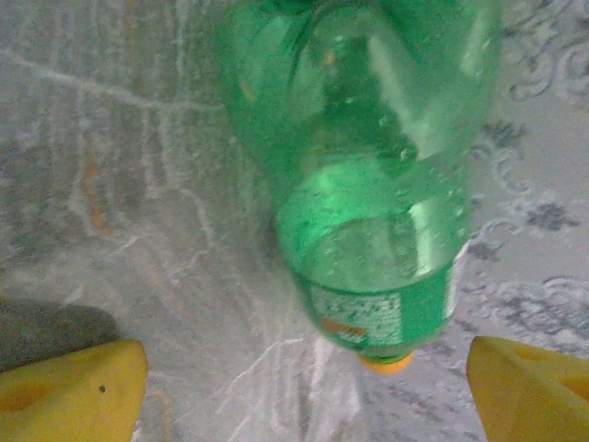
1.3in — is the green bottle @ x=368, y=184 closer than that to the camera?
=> nope
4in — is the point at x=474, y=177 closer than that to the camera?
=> nope
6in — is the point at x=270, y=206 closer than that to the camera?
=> yep
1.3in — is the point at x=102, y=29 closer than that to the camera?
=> nope
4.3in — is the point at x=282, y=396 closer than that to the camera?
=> nope
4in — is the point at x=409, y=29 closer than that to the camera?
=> yep
